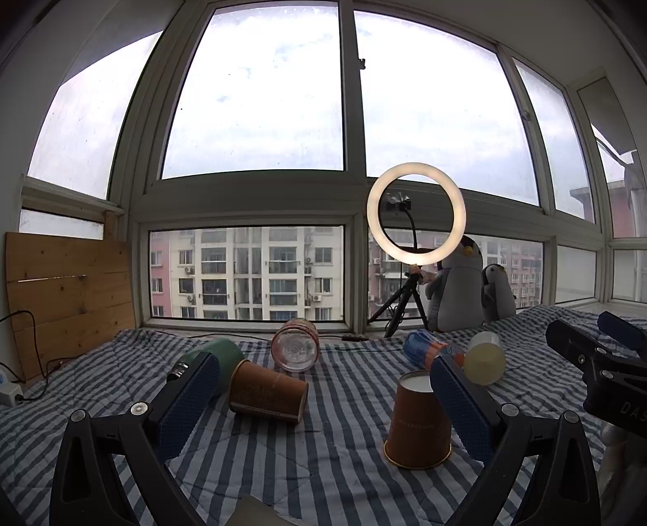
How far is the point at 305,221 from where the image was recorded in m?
0.712

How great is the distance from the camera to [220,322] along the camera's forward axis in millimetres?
704

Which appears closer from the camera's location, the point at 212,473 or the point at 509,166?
the point at 212,473

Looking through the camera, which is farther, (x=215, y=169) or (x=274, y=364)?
(x=215, y=169)

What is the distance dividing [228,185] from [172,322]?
17.65 inches

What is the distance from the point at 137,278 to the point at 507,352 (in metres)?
1.017

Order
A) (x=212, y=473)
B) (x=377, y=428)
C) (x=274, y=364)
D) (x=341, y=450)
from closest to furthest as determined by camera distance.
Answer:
(x=212, y=473), (x=341, y=450), (x=377, y=428), (x=274, y=364)

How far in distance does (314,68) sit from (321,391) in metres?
0.942

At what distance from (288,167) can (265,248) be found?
246 millimetres

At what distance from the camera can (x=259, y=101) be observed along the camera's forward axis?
693 mm

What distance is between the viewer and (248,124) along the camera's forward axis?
0.691 meters

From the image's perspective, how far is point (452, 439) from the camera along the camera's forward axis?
20.6 centimetres

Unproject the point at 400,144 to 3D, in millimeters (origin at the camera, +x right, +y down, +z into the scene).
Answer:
(253, -395, 761)

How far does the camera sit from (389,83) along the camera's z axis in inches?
29.68

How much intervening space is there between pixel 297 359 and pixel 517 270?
3.044ft

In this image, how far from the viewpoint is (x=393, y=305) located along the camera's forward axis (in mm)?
678

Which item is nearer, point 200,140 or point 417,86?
point 200,140

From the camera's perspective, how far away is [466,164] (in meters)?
0.788

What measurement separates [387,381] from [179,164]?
809 millimetres

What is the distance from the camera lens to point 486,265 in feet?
2.598

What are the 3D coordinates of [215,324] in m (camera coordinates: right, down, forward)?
(-0.318, 0.178, 0.693)

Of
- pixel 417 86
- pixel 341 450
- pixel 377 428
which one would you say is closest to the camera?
pixel 341 450

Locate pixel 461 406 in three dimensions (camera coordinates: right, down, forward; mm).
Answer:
(51, 52, 73)
